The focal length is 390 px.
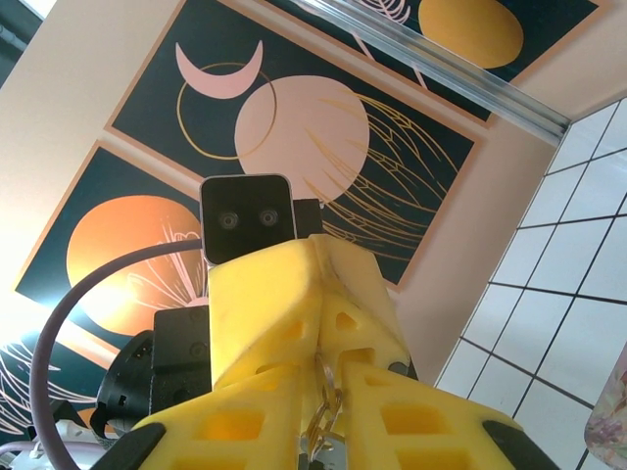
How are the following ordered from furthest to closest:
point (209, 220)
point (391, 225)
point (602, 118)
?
point (391, 225) > point (602, 118) > point (209, 220)

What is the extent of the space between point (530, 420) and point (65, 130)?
84.5 cm

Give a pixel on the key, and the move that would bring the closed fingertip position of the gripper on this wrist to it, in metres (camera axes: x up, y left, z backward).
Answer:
[331,452], offset (-0.028, -0.003, -0.020)

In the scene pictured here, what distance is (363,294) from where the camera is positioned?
0.090 metres

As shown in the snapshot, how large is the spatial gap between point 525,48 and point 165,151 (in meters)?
0.630

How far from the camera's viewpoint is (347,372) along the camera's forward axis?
0.082 meters

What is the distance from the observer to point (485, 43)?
630mm

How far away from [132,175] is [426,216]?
54.7 cm

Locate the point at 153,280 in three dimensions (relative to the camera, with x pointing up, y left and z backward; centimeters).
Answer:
(-7.6, 29.2, -70.5)

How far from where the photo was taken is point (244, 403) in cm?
7.0

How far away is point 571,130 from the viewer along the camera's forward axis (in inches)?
24.62

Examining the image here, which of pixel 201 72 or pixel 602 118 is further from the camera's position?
pixel 201 72

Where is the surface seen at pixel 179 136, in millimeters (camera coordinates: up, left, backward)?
(190, 247, -714)

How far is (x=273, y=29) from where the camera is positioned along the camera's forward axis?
722mm

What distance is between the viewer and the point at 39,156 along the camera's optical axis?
0.707m

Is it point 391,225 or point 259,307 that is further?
point 391,225

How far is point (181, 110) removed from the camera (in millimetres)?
716

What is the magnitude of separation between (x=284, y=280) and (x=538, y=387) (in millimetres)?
425
